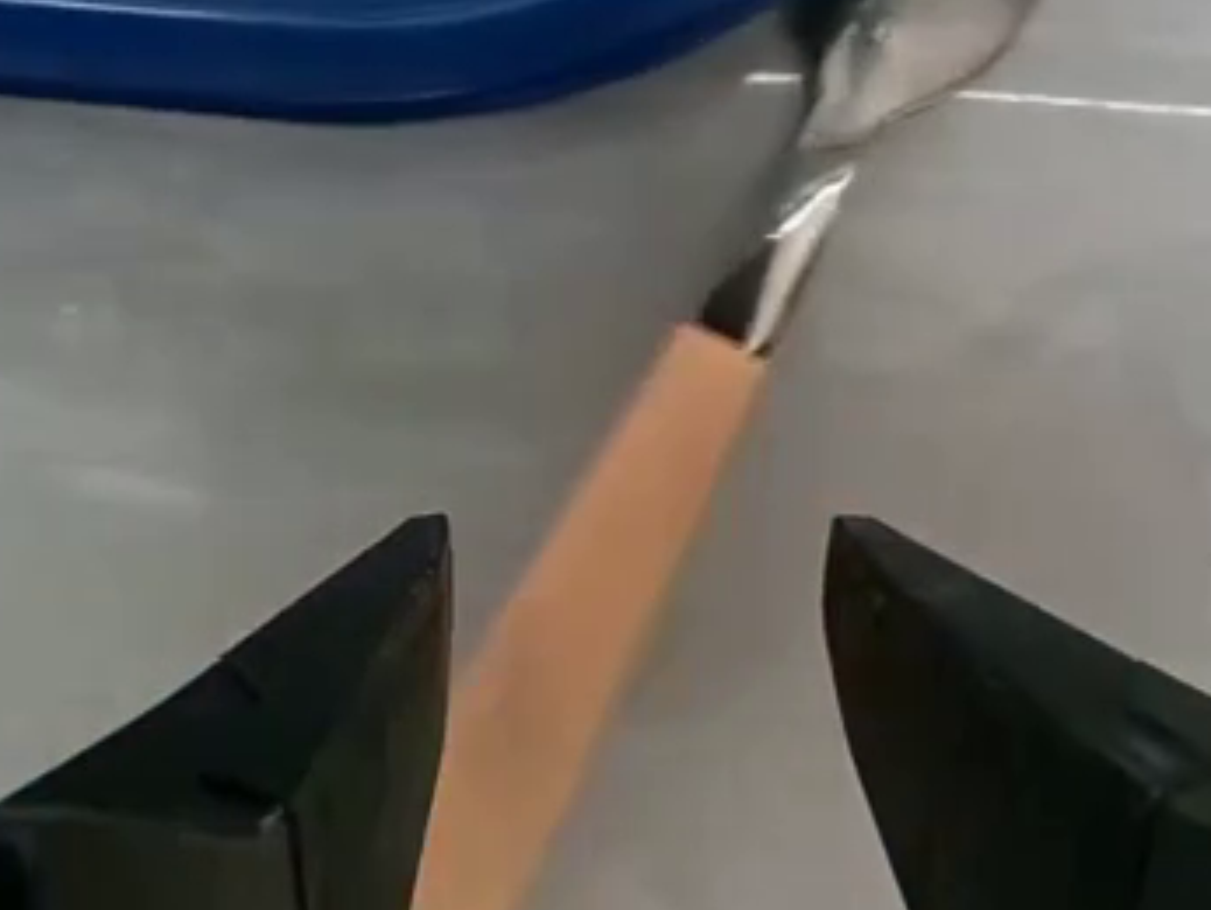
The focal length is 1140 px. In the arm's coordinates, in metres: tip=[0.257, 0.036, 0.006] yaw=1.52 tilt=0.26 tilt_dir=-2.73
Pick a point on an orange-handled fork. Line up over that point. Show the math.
Orange-handled fork: pixel (635, 519)
Where the gripper would land: (671, 549)
Offset right in the image ~ -0.004 m
Offset up in the image ~ 0.003 m
Image right, in the arm's axes = (cos(yaw), sin(yaw)) = (cos(1.52), sin(1.52)) = (0.051, 0.999)
Image up, in the arm's axes = (-sin(yaw), cos(yaw)) = (-0.999, 0.051)
Move = offset right * image right + offset up * image up = -0.004 * (0.051, 0.999) + 0.003 * (-0.999, 0.051) = (-0.003, -0.004) m
Target = tip + move = (0.257, 0.036) + (-0.003, -0.004) = (0.254, 0.032) m
Length of the move = sqrt((-0.003)**2 + (-0.004)**2) = 0.005 m
Already lined up (within 0.02 m)? 0.005 < 0.02, so yes
